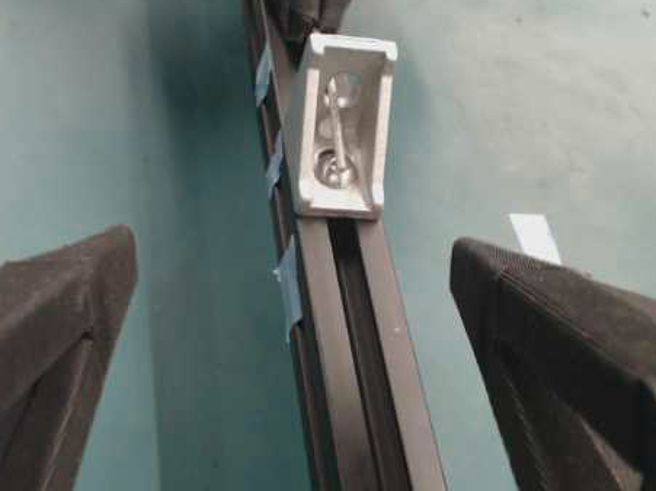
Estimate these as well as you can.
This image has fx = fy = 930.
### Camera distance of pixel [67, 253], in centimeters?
15.2

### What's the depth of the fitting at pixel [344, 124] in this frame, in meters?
0.207

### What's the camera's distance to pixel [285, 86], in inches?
8.6

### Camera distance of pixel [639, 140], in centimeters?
29.4

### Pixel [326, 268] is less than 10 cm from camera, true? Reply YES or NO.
NO.

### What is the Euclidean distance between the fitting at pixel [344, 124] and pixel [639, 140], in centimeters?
12.8

